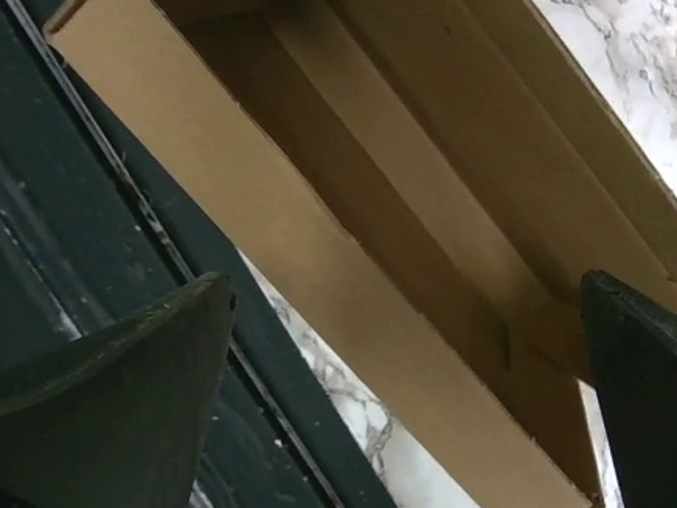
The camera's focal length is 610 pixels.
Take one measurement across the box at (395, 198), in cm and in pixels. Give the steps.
Actual span ≈ 9.5 cm
Edges: (282, 293), (569, 54)
Span in the image = √((569 - 282)² + (293 - 54)²) = 373 px
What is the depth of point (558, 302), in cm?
28.9
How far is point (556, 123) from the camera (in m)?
0.155
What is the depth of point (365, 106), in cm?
27.4
